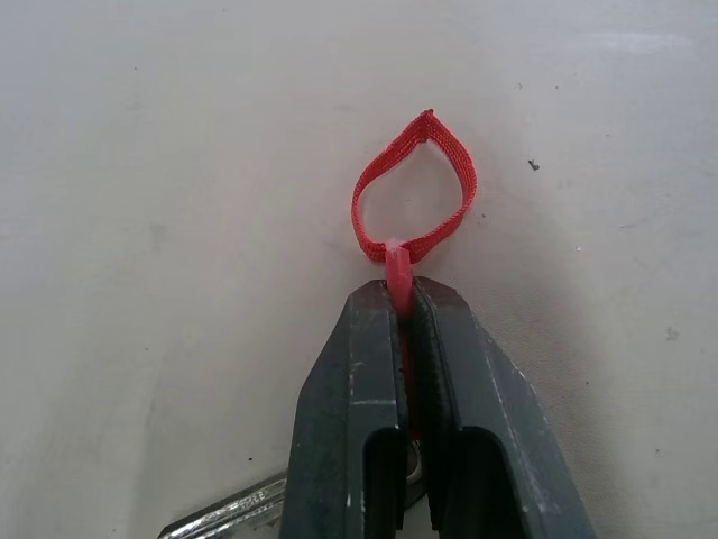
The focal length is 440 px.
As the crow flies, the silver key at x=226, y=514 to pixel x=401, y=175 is 8.8 centimeters.
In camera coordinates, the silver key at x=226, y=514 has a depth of 8.6 centimeters.
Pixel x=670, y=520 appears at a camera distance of 7.9 centimeters.
